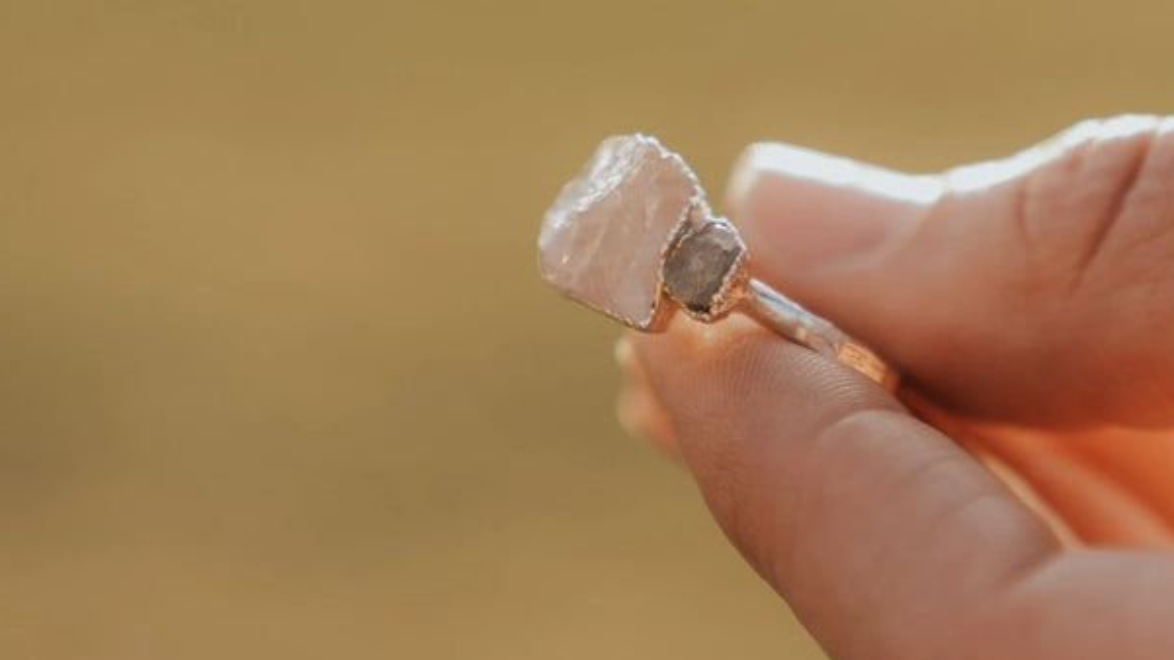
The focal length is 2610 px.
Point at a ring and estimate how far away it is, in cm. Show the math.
Location: (667, 252)
Edge pixels: (561, 194), (899, 379)
Apparent size = √((899 − 561)² + (379 − 194)²) = 385 px
True size ≈ 2.7 cm
Depth = focal length × true size ÷ apparent size = 2610 × 2.7 ÷ 385 = 18.3 cm
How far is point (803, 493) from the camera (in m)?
0.170
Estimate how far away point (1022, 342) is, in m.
0.185
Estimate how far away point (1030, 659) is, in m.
0.156
